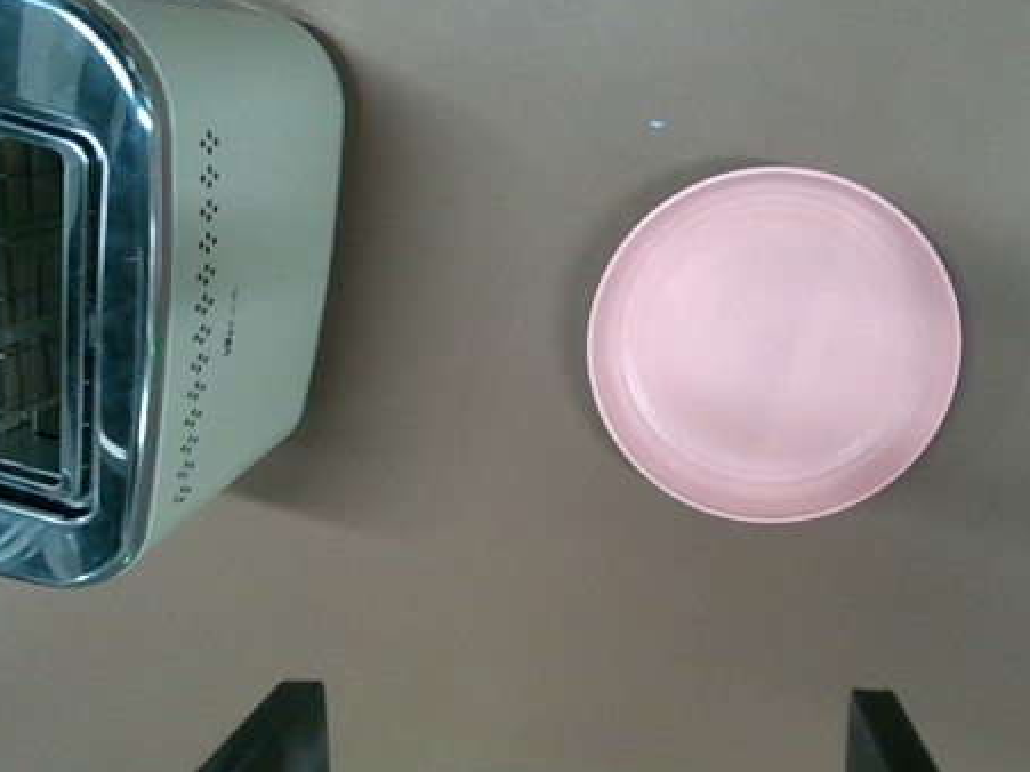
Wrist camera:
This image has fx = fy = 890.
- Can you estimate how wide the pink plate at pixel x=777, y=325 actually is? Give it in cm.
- 20.2 cm
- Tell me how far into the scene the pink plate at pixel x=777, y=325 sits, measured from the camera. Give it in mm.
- 490 mm
